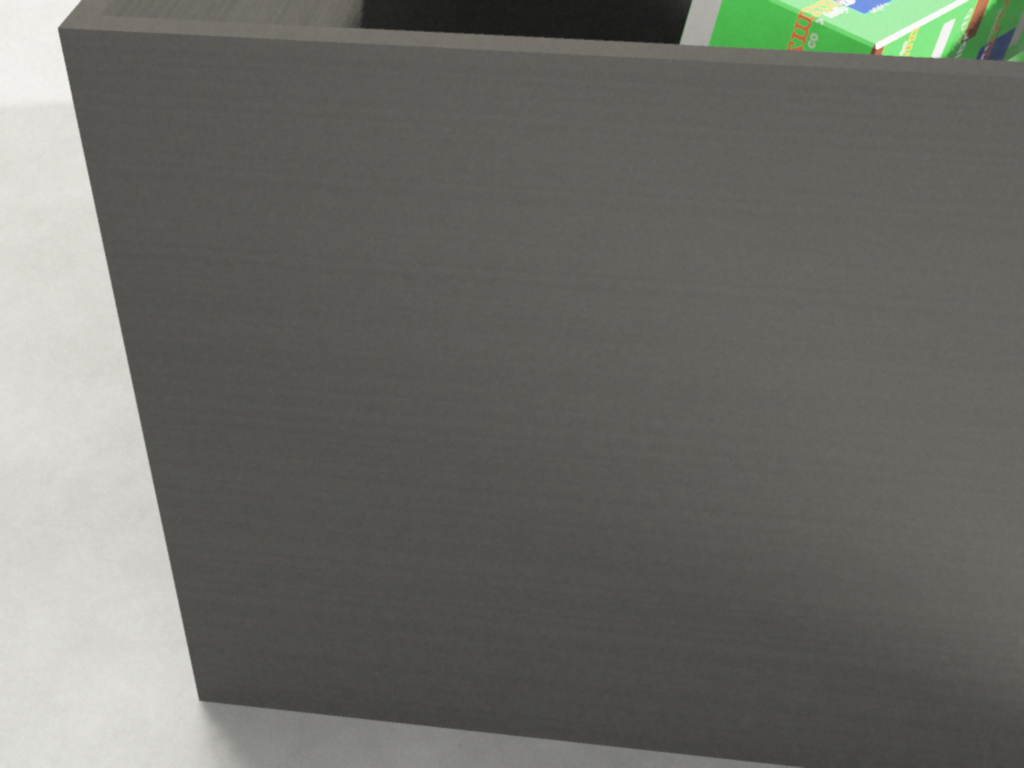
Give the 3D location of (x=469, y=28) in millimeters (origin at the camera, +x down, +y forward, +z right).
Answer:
(-169, 773, -20)

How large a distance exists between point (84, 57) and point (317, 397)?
0.10 meters

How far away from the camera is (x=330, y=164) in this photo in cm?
36.5

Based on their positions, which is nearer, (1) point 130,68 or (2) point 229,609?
(1) point 130,68

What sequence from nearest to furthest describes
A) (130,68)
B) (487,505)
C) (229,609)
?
(130,68) < (487,505) < (229,609)

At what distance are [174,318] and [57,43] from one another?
49.9 centimetres

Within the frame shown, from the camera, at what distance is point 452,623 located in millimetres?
451

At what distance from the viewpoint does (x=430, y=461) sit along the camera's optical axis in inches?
16.36

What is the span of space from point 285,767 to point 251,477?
9.5 centimetres

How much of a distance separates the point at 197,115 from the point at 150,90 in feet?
0.04

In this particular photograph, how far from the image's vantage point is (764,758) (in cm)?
46.5

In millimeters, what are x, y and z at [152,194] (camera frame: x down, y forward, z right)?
(-44, 378, -84)

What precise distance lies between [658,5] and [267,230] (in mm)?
416

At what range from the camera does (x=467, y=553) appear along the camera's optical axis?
0.43 metres

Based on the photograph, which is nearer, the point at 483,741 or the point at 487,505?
the point at 487,505

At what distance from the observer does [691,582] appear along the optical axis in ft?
1.40

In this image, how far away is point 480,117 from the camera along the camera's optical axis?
35.2cm

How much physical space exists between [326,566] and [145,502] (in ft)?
0.46

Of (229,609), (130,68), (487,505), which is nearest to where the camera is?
(130,68)

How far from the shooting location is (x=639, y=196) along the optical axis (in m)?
0.36

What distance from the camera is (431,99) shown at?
0.35 m

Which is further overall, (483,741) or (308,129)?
(483,741)

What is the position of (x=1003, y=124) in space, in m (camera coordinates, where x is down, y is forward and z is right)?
(-0.053, 0.333, 0.101)
